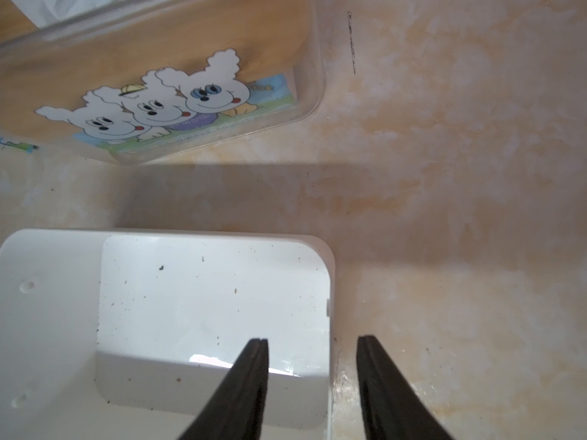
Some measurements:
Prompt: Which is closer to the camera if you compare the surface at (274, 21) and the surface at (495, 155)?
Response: That would be the surface at (274, 21).

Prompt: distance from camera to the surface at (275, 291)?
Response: 175 mm from the camera.

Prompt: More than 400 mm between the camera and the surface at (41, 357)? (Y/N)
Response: N

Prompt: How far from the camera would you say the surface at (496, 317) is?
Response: Close to 149 mm.

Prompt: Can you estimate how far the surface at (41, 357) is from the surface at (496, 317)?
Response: It comes to 284 mm.

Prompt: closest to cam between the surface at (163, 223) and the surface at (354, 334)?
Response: The closer one is the surface at (354, 334).

